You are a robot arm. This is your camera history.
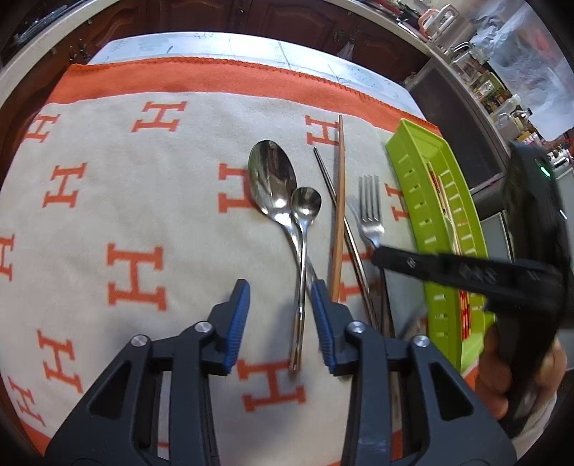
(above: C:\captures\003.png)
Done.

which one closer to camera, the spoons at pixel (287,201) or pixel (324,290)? pixel (324,290)
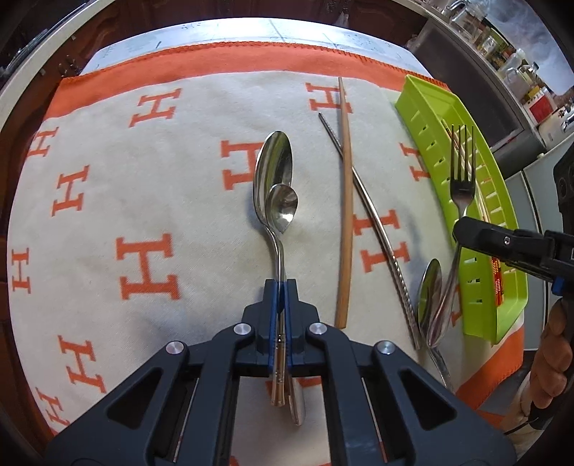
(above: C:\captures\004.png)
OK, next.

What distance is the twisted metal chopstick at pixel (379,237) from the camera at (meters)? 0.15 m
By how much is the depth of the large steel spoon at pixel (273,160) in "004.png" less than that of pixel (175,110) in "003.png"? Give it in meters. 0.04 m
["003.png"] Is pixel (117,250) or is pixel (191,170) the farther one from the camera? pixel (191,170)
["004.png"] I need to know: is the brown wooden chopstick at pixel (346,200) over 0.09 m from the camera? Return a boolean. true
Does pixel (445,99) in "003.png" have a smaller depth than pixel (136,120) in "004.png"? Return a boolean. false
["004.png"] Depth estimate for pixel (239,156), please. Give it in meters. 0.15 m
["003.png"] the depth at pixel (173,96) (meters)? 0.18 m
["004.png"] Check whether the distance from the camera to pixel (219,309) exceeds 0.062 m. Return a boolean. true
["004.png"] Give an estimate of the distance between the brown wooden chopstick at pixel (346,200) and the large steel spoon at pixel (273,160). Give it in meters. 0.06 m
